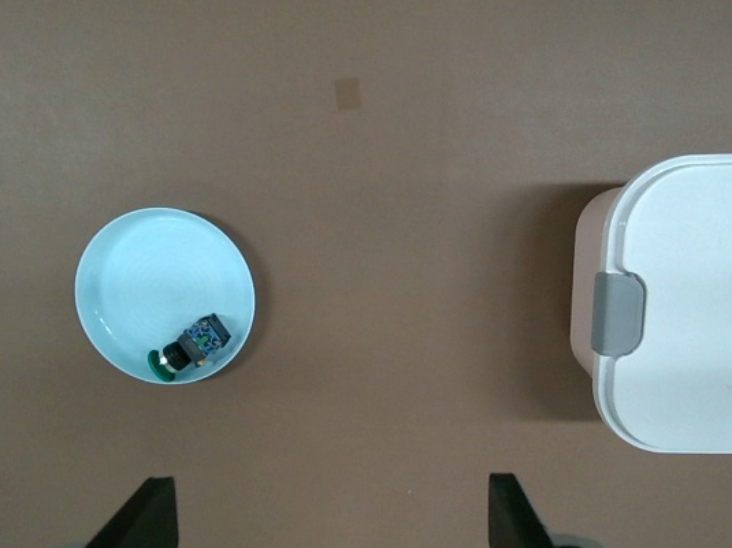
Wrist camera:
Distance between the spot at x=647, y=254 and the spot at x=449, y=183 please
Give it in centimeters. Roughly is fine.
21 centimeters or so.
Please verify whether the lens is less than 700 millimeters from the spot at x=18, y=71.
Yes.
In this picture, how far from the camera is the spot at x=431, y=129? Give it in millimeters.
Looks like 533 millimeters.
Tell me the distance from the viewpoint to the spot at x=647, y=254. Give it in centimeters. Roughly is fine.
Close to 40 centimeters.
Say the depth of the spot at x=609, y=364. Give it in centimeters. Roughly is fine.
It's roughly 41 centimeters from the lens.
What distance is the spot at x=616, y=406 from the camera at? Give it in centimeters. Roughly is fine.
Estimated at 41 centimeters.
